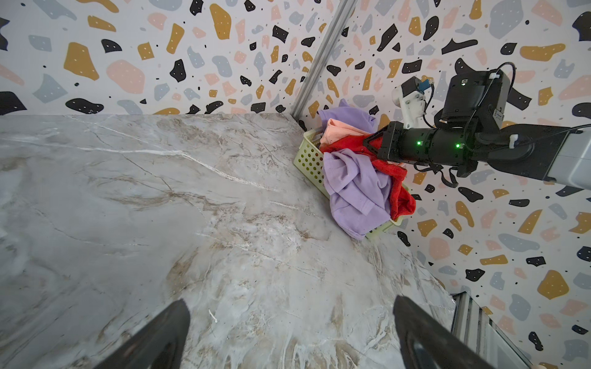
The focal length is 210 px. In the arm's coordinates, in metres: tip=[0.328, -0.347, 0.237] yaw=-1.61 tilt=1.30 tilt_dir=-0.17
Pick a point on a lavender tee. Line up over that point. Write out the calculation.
Lavender tee: at (355, 191)
Spot straight below the gripper: below the image
Error right in the image ≈ 0.203 m
Error up in the image ≈ 0.276 m
Image right, in the arm's axes = (cos(yaw), sin(yaw)) = (cos(-1.61), sin(-1.61)) = (-0.039, -0.999)
Image up, in the arm's axes = (-sin(yaw), cos(yaw)) = (0.999, -0.039)
Move = error right · image right + error up · image up = 0.203 · (-0.039, -0.999) + 0.276 · (0.999, -0.039) = (0.268, -0.214) m
New position = tip + move = (0.328, -0.347) + (0.268, -0.214) = (0.596, -0.561) m
Distance to move = √(0.268² + (-0.214)²) = 0.343 m
Lined up before moving (within 0.02 m)? 0.343 ≥ 0.02, so no
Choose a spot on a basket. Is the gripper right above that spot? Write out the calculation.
Basket: at (308, 156)
Spot straight below the gripper: below the image
Error right in the image ≈ 0.123 m
Error up in the image ≈ 0.391 m
Image right, in the arm's axes = (cos(yaw), sin(yaw)) = (cos(-1.61), sin(-1.61)) = (-0.039, -0.999)
Image up, in the arm's axes = (-sin(yaw), cos(yaw)) = (0.999, -0.039)
Move = error right · image right + error up · image up = 0.123 · (-0.039, -0.999) + 0.391 · (0.999, -0.039) = (0.386, -0.138) m
New position = tip + move = (0.328, -0.347) + (0.386, -0.138) = (0.714, -0.485) m
Distance to move = √(0.386² + (-0.138)²) = 0.410 m
Lined up (within 0.02 m)? 0.410 ≥ 0.02, so no
